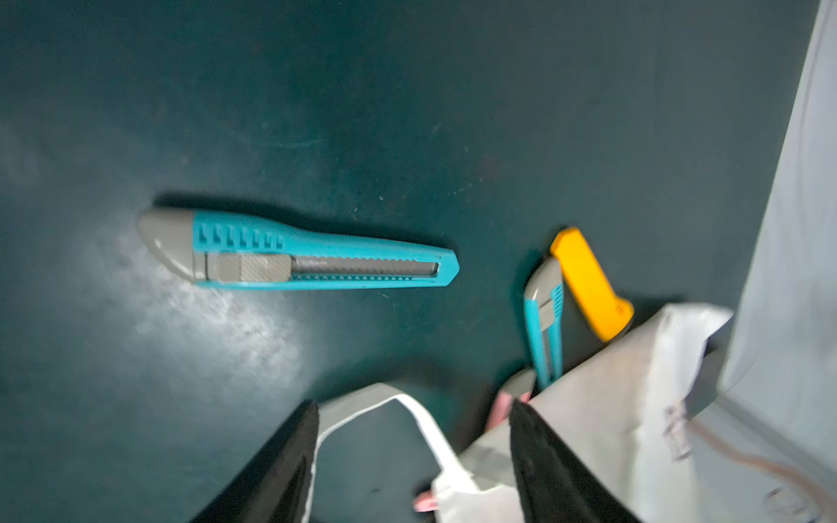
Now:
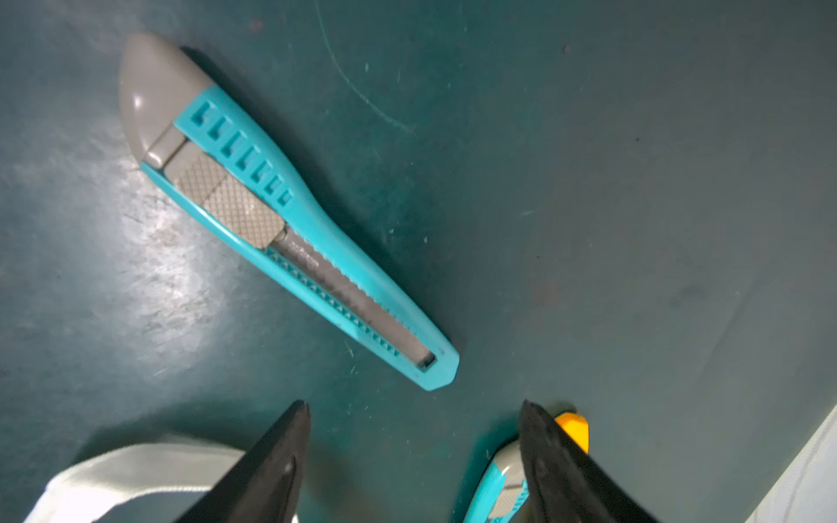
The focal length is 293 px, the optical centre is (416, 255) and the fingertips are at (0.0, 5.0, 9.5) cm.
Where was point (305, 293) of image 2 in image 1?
[331, 283]
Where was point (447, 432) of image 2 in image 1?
[481, 299]
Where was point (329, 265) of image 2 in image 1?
[333, 258]
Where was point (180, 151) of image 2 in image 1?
[208, 262]
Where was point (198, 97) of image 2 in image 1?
[193, 226]
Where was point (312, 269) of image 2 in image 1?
[325, 268]
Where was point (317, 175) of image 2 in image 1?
[287, 213]
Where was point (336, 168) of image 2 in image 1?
[295, 200]
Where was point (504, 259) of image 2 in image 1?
[442, 168]
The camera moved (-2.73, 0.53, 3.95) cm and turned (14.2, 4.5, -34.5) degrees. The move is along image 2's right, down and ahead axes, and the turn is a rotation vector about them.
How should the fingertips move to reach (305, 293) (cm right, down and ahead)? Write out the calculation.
Match in image 1: (331, 283)
Lens distortion: small
With the camera's turn undone = (331, 283) rotated by (-14.2, -4.5, 34.5) degrees = (280, 292)
Parallax in x = 280 − 305 = -25 px
Pixels from centre = 280 − 416 = -136 px
Depth = (focal length × move right − pixels from centre × move ahead) ÷ parallax = (293 × (-2.73) − (-136) × 3.95) ÷ (-25) = (-799.89 − (-537.2)) ÷ (-25) = -262.69 ÷ (-25) = 10.5 cm
Right of the camera = (x − centre x) × depth ÷ focal length = (305 − 416) × 10.5 ÷ 293 = -4.0 cm
Down from the camera = (y − centre y) × depth ÷ focal length = (293 − 255) × 10.5 ÷ 293 = 1.4 cm
From the fingertips = (right, down, depth) − fingertips = (-4.0, 1.4, 10.5) − (0.0, 5.0, 9.5) = (-4.0, -3.6, 1.0) cm
Between the fingers? no
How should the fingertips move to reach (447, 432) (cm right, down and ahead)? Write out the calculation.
Match in image 1: (481, 299)
Lens distortion: small
With the camera's turn undone = (481, 299) rotated by (-14.2, -4.5, 34.5) degrees = (402, 398)
Parallax in x = 402 − 447 = -45 px
Pixels from centre = 402 − 416 = -14 px
Depth = (focal length × move right − pixels from centre × move ahead) ÷ parallax = (293 × (-2.73) − (-14) × 3.95) ÷ (-45) = (-799.89 − (-55.3)) ÷ (-45) = -744.59 ÷ (-45) = 16.5 cm
Right of the camera ≈ 1.8 cm
Down from the camera ≈ 9.3 cm
From the fingertips = (right, down, depth) − fingertips = (1.8, 9.3, 16.5) − (0.0, 5.0, 9.5) = (1.8, 4.3, 7.0) cm
Between the fingers? no
